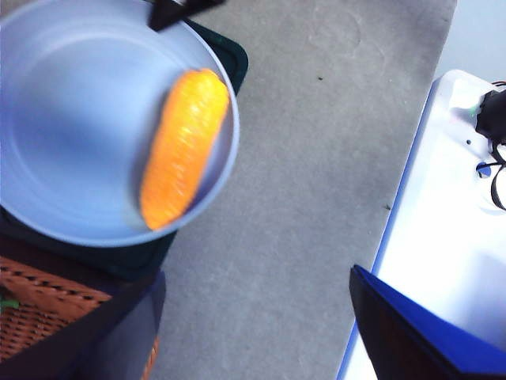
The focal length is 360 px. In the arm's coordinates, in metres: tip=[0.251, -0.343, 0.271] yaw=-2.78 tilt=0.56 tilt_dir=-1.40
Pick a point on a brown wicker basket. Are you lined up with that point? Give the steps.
Brown wicker basket: at (53, 301)
Spot straight below the gripper: (233, 264)
Gap right in the image ≈ -0.147 m
Gap up in the image ≈ -0.026 m
Image right, in the arm's axes = (cos(yaw), sin(yaw)) = (cos(-2.78), sin(-2.78)) = (-0.935, -0.354)
Image up, in the arm's axes = (-sin(yaw), cos(yaw)) = (0.354, -0.935)
Move = gap right * image right + gap up * image up = -0.147 * (-0.935, -0.354) + (-0.026) * (0.354, -0.935) = (0.128, 0.076) m
Target = tip + move = (0.251, -0.343) + (0.128, 0.076) = (0.379, -0.267) m
Length of the move = sqrt(0.128^2 + 0.076^2) = 0.149 m
Lined up (within 0.02 m)? 0.149 >= 0.02, so no
